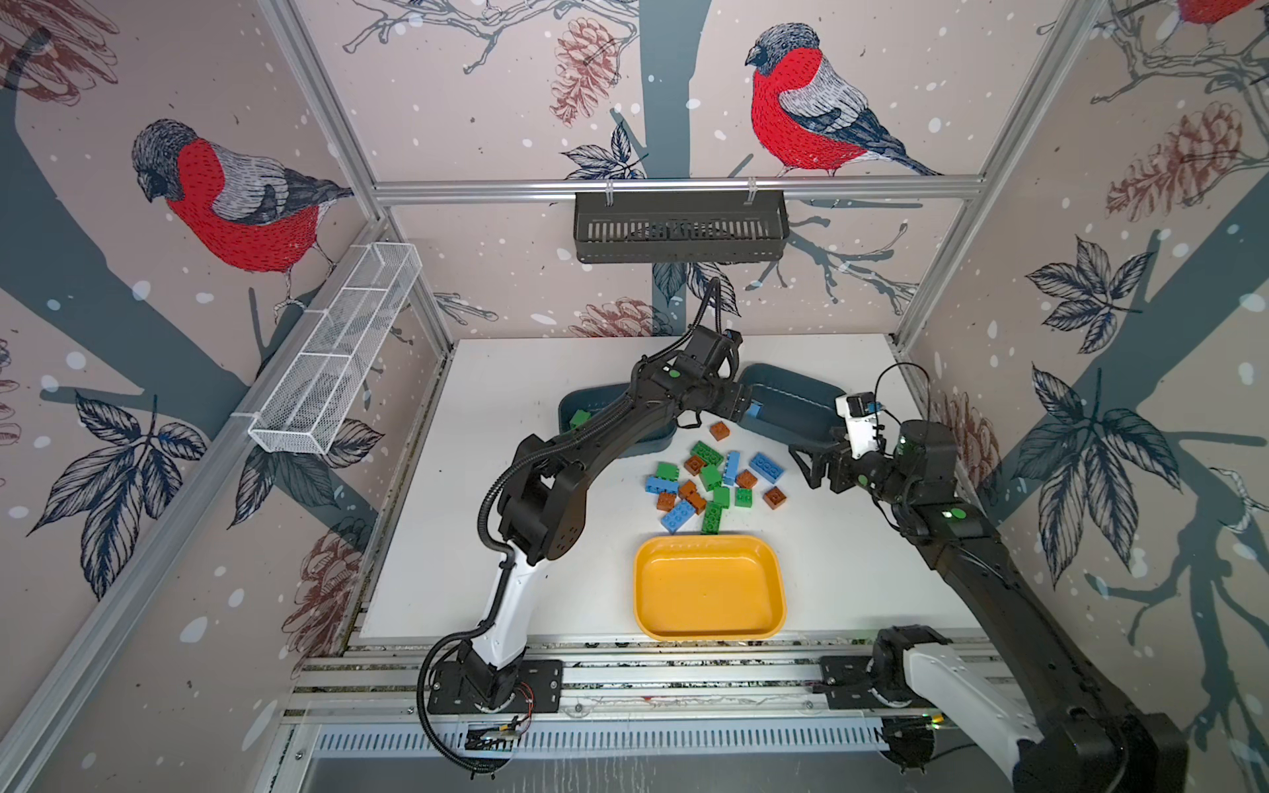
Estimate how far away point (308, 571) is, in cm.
79.5
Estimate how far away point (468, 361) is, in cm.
123.6
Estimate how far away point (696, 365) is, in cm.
72.3
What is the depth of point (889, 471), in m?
0.67
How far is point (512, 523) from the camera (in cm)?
57.3
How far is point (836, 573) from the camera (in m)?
0.86
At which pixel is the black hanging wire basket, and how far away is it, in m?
(645, 226), 1.102 m
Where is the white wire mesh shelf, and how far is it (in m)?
(310, 398), 0.732 m
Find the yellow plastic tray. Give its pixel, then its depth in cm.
(689, 587), 84.5 cm
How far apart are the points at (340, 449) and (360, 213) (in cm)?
47.3
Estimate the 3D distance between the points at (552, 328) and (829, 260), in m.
0.71
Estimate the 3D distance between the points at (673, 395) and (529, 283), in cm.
66.3
